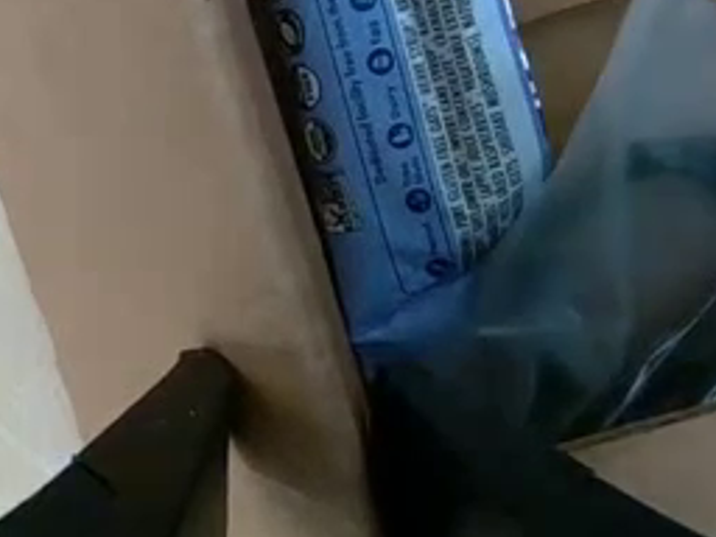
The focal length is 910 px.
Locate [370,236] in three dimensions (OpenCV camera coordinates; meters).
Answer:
(0.001, -0.004, 0.125)

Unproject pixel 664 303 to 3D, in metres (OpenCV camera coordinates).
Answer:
(0.046, 0.005, 0.149)

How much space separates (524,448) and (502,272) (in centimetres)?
5.7

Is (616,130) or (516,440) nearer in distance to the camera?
(516,440)

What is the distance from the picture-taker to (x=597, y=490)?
75 mm

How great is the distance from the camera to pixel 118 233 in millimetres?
113

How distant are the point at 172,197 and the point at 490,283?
0.05 meters

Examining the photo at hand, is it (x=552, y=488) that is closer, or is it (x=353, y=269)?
(x=552, y=488)

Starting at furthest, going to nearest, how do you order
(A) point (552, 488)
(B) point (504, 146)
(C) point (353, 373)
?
(B) point (504, 146) → (C) point (353, 373) → (A) point (552, 488)

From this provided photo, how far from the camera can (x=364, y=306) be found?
0.413 feet

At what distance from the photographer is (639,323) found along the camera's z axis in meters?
0.15

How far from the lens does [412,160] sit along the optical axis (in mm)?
125

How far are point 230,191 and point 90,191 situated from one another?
0.03 m

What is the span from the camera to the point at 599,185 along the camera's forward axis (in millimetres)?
146

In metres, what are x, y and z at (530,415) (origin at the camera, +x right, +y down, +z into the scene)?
(0.024, 0.021, 0.138)

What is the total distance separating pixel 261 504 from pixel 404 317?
37 mm

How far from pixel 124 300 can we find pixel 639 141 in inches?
3.35

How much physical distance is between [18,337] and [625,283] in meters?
0.11

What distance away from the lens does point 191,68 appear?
9.9 cm

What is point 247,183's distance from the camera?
0.322 feet

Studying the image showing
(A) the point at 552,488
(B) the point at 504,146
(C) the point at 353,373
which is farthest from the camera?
(B) the point at 504,146

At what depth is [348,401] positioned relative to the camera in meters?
0.10
